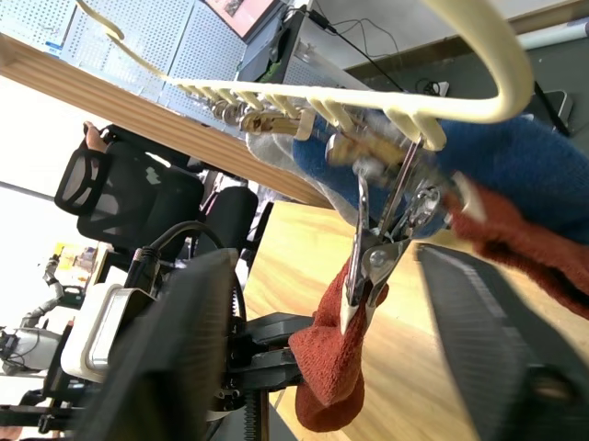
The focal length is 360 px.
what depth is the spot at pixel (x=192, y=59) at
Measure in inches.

About 61.2 inches

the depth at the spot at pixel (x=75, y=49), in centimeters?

About 138.5 centimeters

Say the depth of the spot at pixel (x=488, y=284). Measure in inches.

About 3.0 inches

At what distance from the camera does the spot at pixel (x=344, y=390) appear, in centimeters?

About 10.9 centimeters

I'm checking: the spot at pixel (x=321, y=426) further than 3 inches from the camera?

Yes

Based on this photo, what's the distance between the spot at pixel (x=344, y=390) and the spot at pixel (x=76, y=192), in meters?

About 1.755 meters

